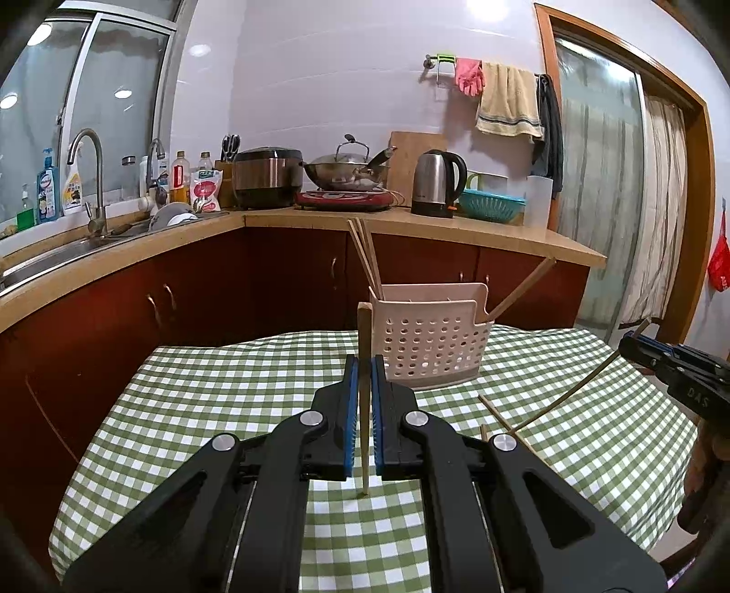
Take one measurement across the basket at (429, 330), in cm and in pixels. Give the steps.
Actual size ≈ 15.4 cm
Opposite edges: (431, 284), (433, 387)
Size in the image = √((433 − 431)² + (387 − 284)²) = 103 px
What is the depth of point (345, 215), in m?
0.80
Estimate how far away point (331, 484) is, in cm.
24.5
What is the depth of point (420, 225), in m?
0.70
